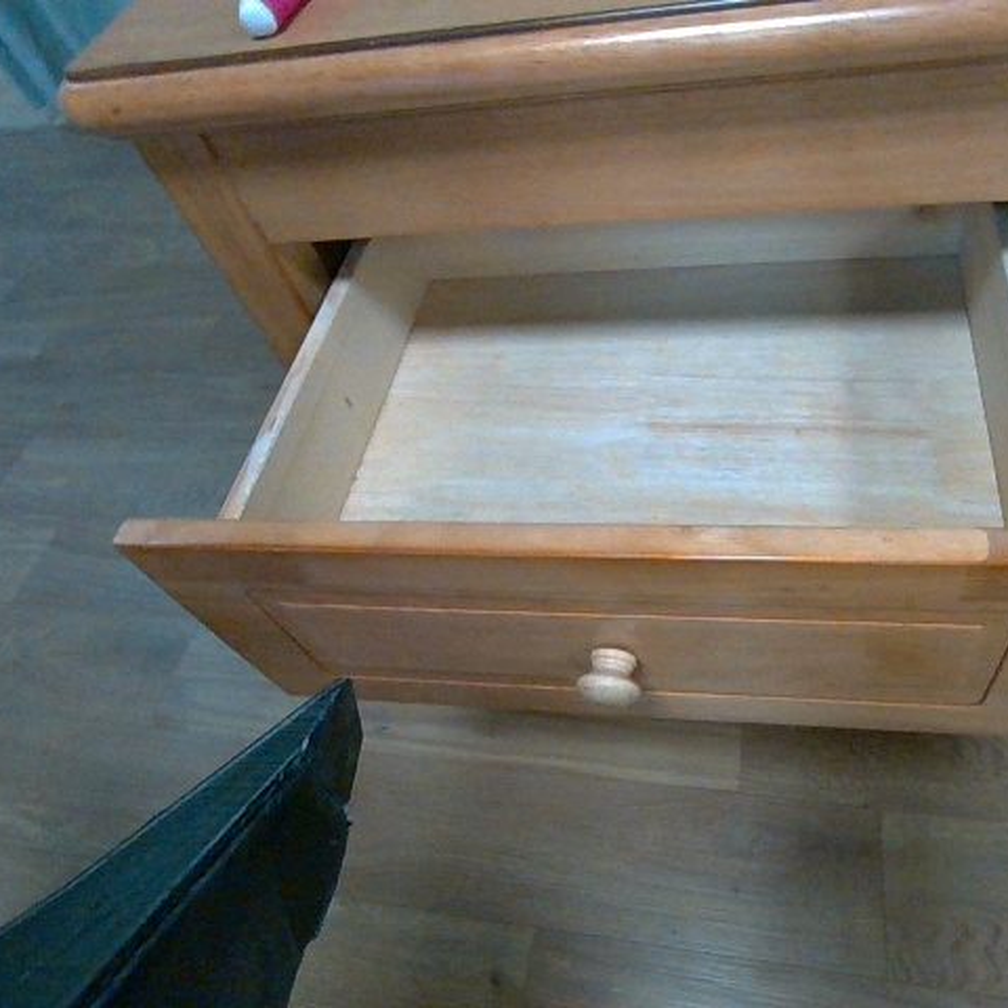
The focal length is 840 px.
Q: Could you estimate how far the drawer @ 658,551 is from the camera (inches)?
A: 11.1 in.
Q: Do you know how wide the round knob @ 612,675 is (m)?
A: 0.021 m.
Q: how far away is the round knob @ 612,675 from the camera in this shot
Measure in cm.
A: 33.6 cm.
